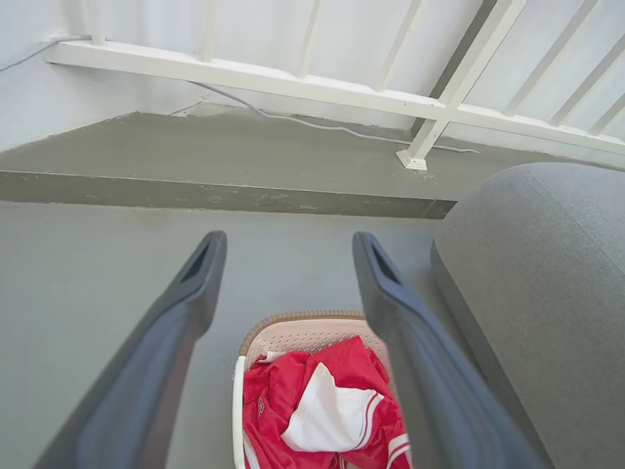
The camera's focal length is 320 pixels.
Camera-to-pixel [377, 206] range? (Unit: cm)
I'd estimate 83.3 cm.
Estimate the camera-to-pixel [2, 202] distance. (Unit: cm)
I'd estimate 54.5 cm.
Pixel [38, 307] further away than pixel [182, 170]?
No
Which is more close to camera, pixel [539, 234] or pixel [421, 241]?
Pixel [539, 234] sits closer.
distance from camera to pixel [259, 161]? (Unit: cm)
I'd say 75.2 cm.
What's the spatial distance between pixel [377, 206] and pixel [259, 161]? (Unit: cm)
~31.8 cm
